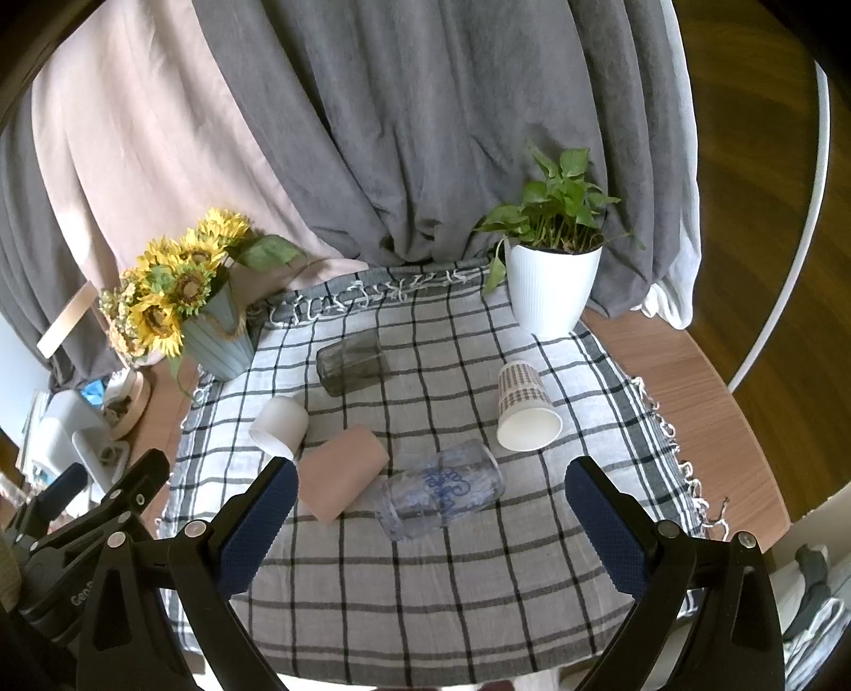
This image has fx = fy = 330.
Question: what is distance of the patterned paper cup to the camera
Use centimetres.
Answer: 33.1

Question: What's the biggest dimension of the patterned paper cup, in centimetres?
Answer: 10.2

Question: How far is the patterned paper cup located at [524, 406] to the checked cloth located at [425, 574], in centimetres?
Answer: 20.3

